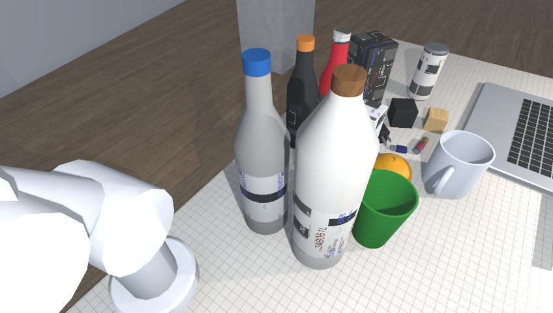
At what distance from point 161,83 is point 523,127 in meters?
2.105

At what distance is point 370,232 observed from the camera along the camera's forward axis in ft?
1.412

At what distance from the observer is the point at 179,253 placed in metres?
0.432

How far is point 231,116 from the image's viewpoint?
6.159 feet

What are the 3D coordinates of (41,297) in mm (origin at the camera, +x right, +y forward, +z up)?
(-145, 180, -87)

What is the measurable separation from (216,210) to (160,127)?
1.449m

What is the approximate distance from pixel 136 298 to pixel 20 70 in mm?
2515

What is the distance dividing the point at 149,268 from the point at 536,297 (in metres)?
0.531

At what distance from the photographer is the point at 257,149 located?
1.150 ft

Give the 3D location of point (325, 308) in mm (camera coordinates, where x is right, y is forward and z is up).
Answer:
(69, 410, -213)

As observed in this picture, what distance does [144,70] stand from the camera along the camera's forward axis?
229.1 cm

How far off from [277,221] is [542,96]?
78.8 cm

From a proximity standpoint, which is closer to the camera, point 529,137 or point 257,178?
point 257,178

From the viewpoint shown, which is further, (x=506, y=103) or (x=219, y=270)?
(x=506, y=103)

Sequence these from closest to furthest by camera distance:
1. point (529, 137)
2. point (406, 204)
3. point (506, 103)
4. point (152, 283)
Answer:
point (152, 283) → point (406, 204) → point (529, 137) → point (506, 103)

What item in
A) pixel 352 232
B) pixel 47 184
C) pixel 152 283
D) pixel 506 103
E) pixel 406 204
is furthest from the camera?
pixel 506 103

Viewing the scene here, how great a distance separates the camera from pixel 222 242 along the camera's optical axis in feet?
1.579

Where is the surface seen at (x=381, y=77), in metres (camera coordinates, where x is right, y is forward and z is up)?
(0.216, 0.603, 0.162)

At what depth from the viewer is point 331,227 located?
1.175 feet

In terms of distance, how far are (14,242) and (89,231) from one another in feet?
0.299

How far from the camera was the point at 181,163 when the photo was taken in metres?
1.597

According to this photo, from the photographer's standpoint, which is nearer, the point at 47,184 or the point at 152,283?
the point at 47,184

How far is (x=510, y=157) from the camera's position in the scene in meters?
0.590
